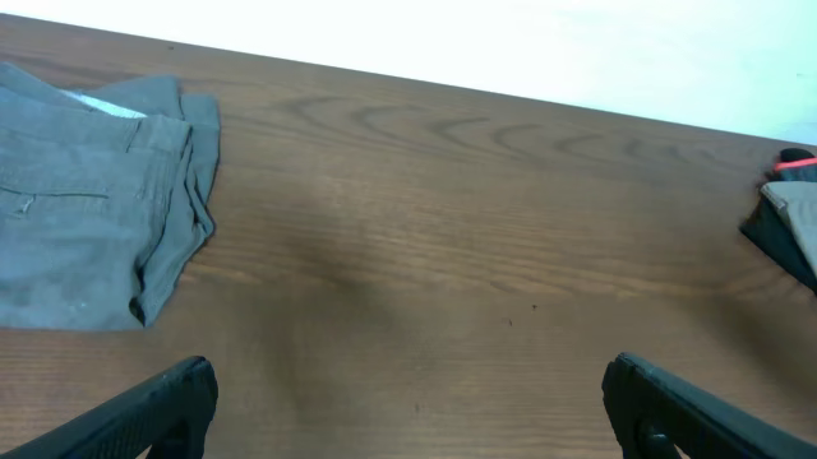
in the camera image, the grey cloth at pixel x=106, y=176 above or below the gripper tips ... Above.
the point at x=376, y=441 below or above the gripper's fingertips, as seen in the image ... Below.
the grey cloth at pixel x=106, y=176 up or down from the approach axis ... Down.
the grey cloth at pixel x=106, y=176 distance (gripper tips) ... 42.7 centimeters.
